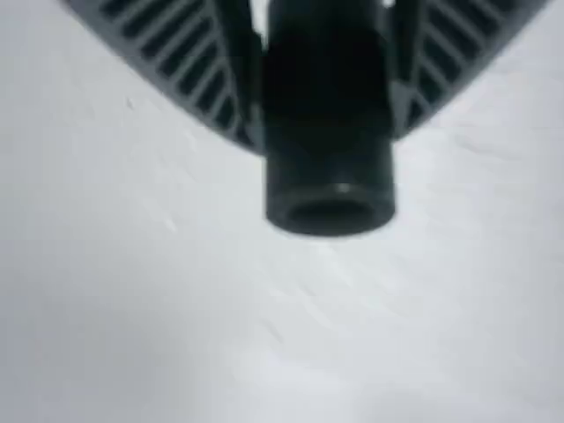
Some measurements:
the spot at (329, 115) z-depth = 7.4 cm
